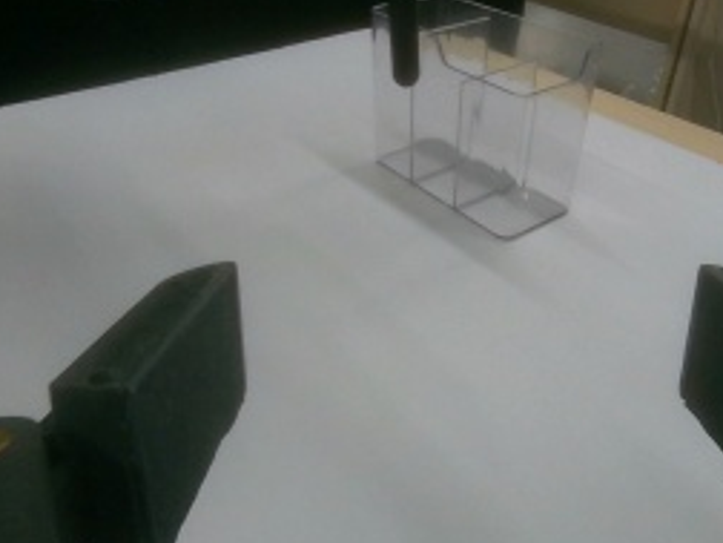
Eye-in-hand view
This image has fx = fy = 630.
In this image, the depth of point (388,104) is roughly 38.9 cm.
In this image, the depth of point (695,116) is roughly 164.2 cm.
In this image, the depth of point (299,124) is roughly 47.4 cm.
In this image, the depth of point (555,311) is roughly 30.3 cm.
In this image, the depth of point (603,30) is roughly 172.3 cm.
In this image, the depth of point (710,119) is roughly 162.8 cm.
